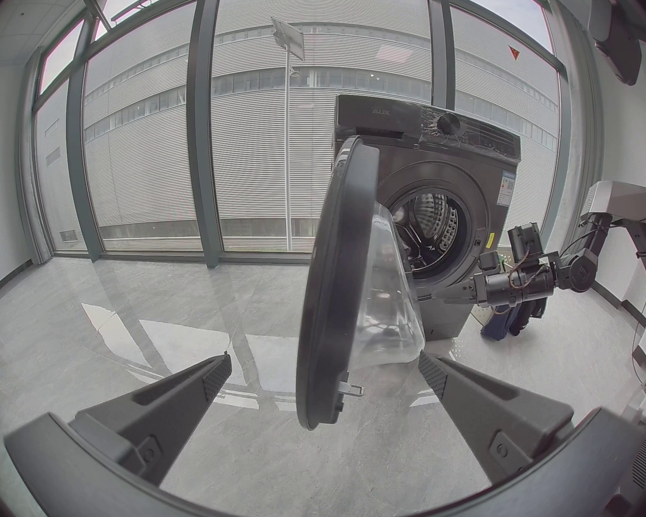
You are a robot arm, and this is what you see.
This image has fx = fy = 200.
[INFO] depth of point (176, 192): 119 cm.
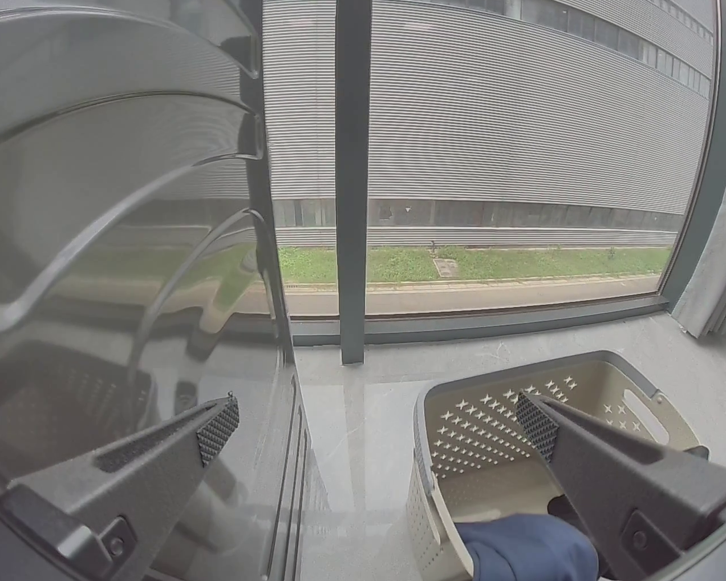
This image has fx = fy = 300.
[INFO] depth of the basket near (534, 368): 41 cm.
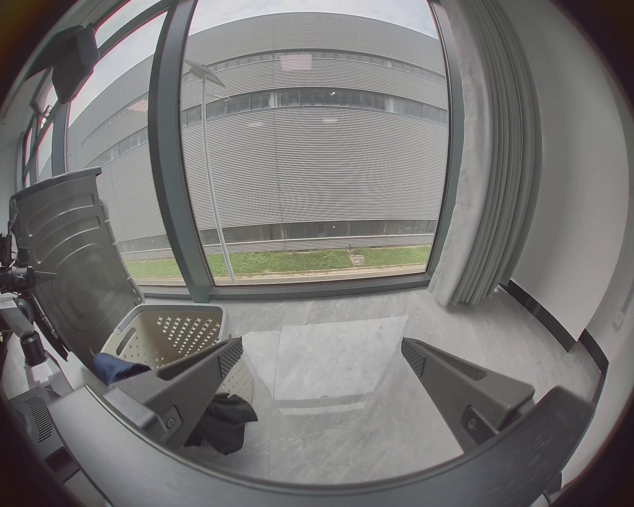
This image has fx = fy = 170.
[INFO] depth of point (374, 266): 103 cm.
